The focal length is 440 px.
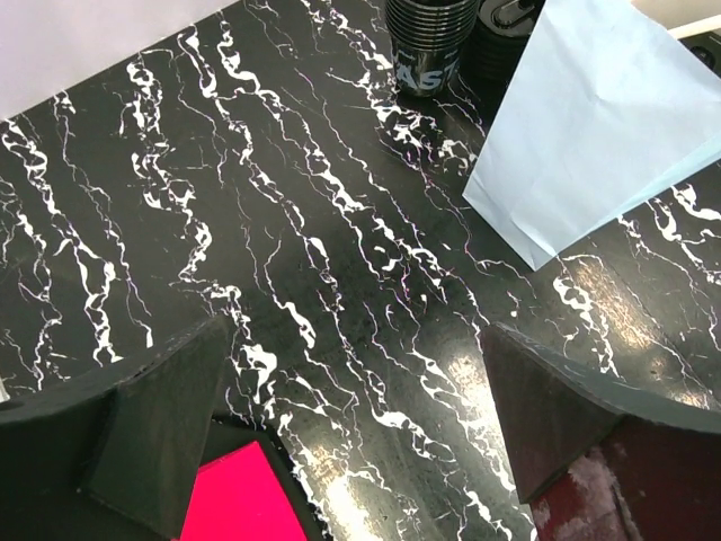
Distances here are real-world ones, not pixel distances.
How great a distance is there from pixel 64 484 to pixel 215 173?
46.5 cm

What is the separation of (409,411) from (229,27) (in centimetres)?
50.3

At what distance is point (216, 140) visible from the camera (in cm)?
50.3

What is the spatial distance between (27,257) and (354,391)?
385 millimetres

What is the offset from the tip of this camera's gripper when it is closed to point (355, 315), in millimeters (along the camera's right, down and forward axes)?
(-5, 21, 296)

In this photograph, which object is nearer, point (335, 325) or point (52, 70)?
point (335, 325)

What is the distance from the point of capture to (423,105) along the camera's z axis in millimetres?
503

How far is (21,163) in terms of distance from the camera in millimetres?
506

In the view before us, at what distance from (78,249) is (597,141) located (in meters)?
0.503

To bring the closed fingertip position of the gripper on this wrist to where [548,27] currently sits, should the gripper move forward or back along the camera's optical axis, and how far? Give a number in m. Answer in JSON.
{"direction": "forward", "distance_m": 0.097}

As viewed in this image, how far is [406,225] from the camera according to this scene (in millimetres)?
467

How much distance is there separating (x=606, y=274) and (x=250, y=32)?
1.639 ft

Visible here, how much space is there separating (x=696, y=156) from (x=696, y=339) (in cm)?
27.4

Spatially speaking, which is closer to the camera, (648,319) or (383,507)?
(383,507)

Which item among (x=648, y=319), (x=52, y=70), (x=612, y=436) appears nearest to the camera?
(x=612, y=436)

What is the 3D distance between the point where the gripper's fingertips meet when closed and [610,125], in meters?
0.207

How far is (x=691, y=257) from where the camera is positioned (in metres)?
0.446

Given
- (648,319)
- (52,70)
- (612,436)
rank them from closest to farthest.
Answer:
1. (612,436)
2. (648,319)
3. (52,70)

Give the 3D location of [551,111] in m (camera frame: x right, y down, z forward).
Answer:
(0.123, -0.106, 0.282)

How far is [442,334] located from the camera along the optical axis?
0.437 meters

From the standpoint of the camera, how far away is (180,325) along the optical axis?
449mm

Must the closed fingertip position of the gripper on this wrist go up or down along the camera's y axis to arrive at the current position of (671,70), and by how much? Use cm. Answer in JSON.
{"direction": "up", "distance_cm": 11.7}

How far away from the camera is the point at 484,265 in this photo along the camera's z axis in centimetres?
45.3

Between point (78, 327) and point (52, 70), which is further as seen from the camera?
point (52, 70)

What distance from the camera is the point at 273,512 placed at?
36.1cm

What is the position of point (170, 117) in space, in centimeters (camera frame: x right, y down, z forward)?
(-22.5, -18.4, 51.3)

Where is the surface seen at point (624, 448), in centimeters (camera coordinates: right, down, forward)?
(4.3, 2.9, 7.2)
